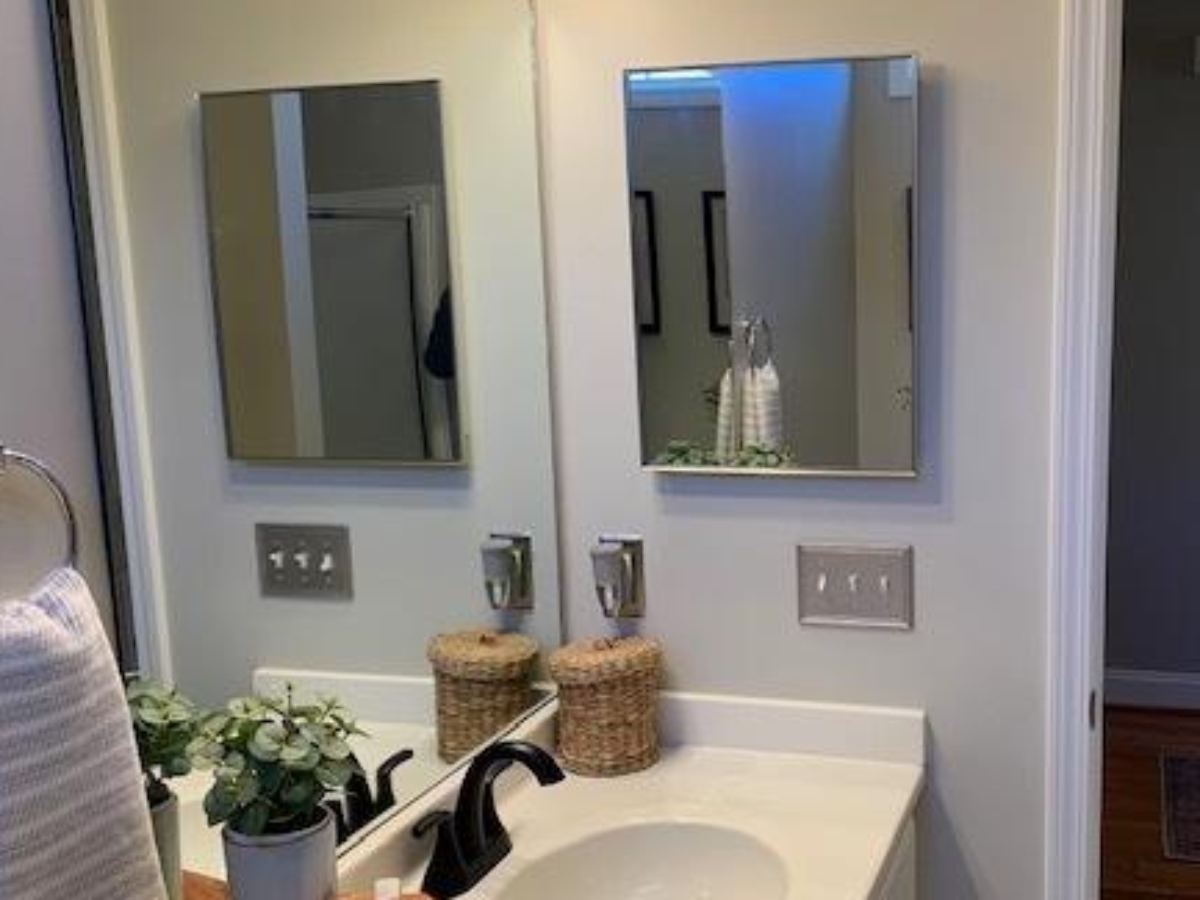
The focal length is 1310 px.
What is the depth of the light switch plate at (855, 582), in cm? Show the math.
Endpoints: (796, 588), (915, 588)
Physical size ≈ 16.2 cm
Size in the image = 915 − 796 = 119 px
Depth = focal length × physical size / size in the image = 1310 × 16.2 / 119 = 178.3 cm
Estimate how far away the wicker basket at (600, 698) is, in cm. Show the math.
Endpoints: (607, 637), (607, 777)
Physical size ≈ 19.1 cm
Size in the image = 777 − 637 = 140 px
Depth = focal length × physical size / size in the image = 1310 × 19.1 / 140 = 178.7 cm
